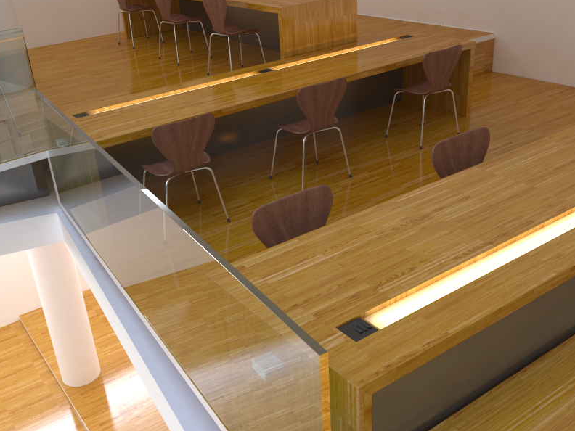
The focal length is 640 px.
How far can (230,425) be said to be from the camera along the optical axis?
232 cm

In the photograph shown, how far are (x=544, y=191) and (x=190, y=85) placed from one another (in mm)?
2627

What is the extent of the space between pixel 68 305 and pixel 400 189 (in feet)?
13.1

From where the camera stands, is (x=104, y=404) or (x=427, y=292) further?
(x=104, y=404)

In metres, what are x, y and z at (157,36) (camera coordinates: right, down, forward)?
(-1.52, -2.08, 7.46)

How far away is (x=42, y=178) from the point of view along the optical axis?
4.43 m

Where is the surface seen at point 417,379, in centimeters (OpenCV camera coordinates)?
(37, 46, 183)

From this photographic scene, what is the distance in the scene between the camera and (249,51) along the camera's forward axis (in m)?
6.39

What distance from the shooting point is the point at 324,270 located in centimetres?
218

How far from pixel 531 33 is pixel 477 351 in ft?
16.2

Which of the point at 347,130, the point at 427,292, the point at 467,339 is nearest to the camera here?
the point at 467,339

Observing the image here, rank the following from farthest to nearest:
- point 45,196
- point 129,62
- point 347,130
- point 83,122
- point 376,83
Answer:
point 129,62 > point 376,83 > point 347,130 > point 45,196 > point 83,122

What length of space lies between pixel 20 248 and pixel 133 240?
5.85ft

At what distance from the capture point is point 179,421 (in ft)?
9.16

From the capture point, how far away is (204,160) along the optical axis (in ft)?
12.4

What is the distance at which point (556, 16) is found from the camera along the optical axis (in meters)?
5.86

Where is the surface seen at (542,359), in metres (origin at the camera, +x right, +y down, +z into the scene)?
(0.85, 0.48, 2.19)

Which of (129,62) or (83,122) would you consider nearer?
(83,122)

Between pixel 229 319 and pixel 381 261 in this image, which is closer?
pixel 229 319

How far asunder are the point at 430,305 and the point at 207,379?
0.93 meters

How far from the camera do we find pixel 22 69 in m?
3.88

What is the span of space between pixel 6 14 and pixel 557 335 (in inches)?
197

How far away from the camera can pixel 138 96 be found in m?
4.29
